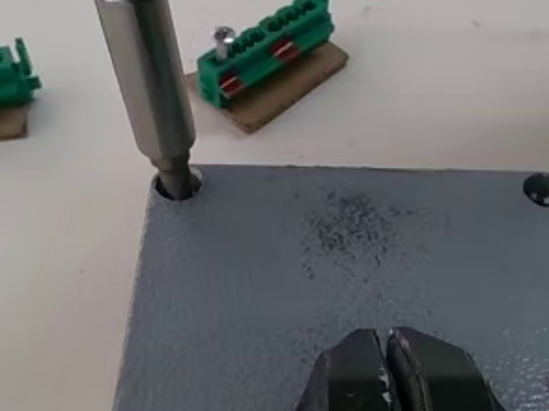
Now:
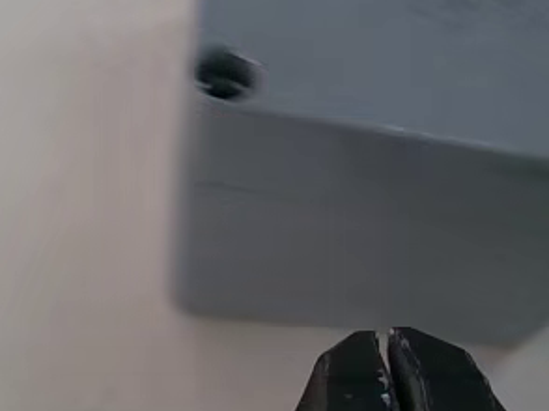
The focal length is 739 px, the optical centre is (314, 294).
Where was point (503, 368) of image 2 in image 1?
out of view
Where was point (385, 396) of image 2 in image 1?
on the gripper
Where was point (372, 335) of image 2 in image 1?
on the gripper
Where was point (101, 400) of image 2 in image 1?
out of view
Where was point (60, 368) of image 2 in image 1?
out of view
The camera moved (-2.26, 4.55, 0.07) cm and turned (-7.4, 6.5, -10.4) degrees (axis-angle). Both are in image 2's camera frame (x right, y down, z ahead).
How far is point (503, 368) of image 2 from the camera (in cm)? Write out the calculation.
Same point in image 1: out of view, so can't triangulate
Depth ≈ 14.1 cm
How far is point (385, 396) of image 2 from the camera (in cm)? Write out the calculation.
Same point in image 1: it moves with the camera, so can't triangulate
Depth ≈ 7.7 cm
